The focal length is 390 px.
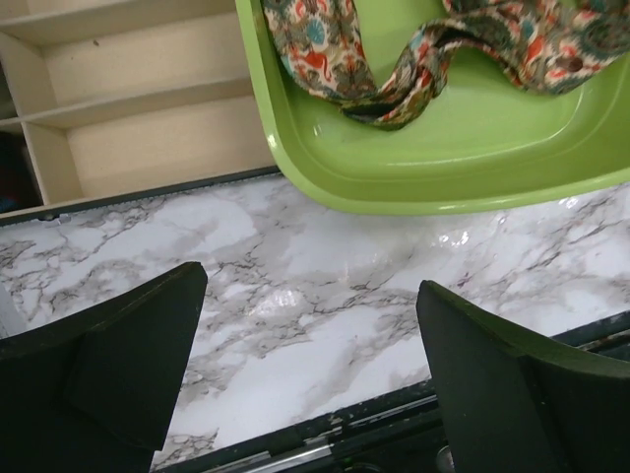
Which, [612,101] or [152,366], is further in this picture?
[612,101]

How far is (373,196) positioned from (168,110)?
0.567 feet

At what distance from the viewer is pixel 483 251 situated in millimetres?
322

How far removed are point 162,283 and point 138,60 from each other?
0.793ft

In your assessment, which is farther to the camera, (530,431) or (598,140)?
(598,140)

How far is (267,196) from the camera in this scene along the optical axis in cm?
31.1

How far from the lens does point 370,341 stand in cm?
33.4

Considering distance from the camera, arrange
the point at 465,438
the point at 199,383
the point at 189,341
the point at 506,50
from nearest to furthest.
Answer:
the point at 465,438 < the point at 189,341 < the point at 506,50 < the point at 199,383

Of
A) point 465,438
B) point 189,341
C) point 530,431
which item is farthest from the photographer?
point 189,341

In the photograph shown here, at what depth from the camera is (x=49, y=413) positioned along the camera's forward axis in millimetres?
71

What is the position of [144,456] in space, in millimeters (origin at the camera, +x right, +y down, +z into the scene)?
(-49, 60, 107)

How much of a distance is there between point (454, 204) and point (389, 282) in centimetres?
10.9

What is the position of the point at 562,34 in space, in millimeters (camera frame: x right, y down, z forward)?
(178, -150, 277)

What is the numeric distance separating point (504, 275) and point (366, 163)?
15.2cm

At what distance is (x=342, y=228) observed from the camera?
12.46 inches

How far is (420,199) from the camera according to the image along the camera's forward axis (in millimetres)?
241

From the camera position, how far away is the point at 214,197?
0.310 metres

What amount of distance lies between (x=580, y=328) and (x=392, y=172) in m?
0.219

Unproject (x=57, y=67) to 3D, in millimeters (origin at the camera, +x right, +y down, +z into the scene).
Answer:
(-196, -131, 287)

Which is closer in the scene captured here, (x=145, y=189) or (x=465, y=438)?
(x=465, y=438)

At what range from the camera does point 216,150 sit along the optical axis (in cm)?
30.0

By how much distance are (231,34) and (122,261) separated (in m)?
0.200

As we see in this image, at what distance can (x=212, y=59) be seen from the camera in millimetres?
289
